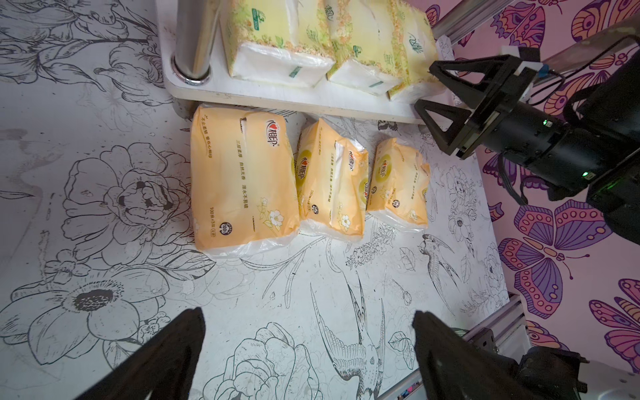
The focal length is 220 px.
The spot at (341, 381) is 0 centimeters above the work surface.
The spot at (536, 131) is 19 centimeters above the work surface.
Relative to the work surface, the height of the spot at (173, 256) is 0 centimeters.
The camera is 25 centimeters above the work surface.
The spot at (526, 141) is 18 centimeters above the work surface.
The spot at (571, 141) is 21 centimeters above the work surface.
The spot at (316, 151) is 4 centimeters above the work surface.
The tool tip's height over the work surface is 16 centimeters.
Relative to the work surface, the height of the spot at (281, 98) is 6 centimeters.
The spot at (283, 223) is 4 centimeters above the work surface.
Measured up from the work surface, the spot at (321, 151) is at 3 centimeters.
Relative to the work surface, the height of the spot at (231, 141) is 4 centimeters.
